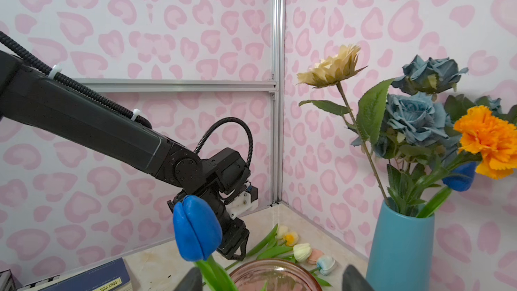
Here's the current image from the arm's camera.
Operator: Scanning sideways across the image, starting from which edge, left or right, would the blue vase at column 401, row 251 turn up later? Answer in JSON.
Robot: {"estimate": "left"}
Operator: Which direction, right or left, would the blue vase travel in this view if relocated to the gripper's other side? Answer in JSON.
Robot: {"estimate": "left"}
